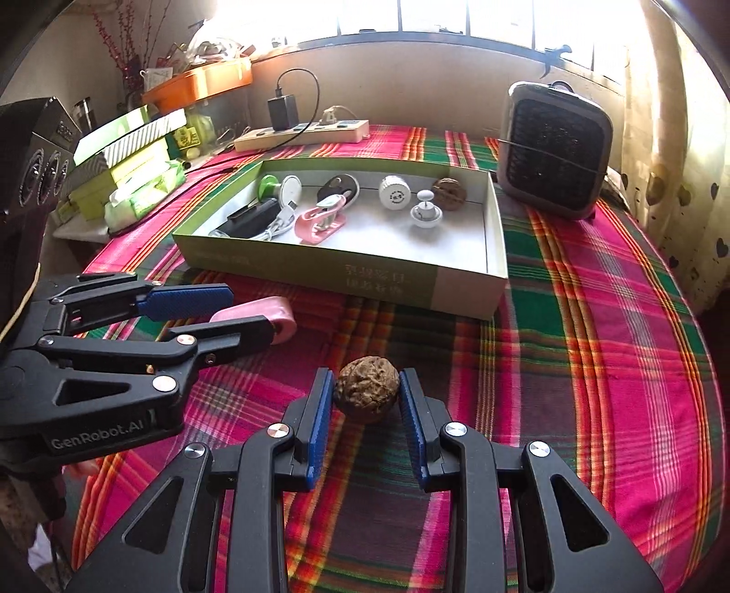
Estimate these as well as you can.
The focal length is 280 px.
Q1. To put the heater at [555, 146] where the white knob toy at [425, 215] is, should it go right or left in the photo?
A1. left

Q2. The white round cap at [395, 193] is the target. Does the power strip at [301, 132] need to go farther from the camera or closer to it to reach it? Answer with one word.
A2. closer

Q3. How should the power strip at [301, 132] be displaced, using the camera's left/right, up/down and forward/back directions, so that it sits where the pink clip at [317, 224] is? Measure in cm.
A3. 6.8 right, 22.7 down and 19.3 back

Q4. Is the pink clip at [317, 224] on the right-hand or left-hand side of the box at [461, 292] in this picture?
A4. left

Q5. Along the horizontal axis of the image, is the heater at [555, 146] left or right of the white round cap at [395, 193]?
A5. right

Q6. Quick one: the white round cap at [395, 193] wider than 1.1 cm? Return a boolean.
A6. true

